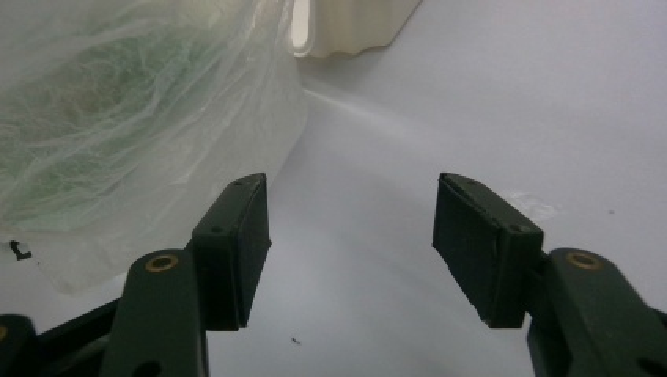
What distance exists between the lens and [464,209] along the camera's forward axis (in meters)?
0.087

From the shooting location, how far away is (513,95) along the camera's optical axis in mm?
185

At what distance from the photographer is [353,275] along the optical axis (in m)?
0.157

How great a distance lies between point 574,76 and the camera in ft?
0.599

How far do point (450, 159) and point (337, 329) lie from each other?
0.099 meters

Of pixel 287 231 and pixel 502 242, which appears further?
pixel 287 231

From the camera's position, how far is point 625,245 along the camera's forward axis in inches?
5.54

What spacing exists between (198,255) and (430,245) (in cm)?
11.3

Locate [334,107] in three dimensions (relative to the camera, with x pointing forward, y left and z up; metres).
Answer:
(0.205, -0.001, 0.048)

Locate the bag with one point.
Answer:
(118, 118)

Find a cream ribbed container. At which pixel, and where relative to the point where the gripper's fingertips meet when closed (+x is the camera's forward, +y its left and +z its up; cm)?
(354, 27), offset (8.3, -0.4, 9.9)

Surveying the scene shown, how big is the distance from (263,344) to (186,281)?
0.334 ft

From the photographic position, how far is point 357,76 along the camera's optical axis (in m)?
0.212

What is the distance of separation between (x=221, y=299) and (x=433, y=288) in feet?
0.337

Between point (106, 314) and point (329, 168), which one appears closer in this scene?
point (106, 314)

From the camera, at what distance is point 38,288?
0.189 meters

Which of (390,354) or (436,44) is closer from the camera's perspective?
(390,354)

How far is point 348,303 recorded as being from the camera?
0.152 meters

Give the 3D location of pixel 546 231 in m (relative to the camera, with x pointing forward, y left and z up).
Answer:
(0.149, -0.094, -0.019)
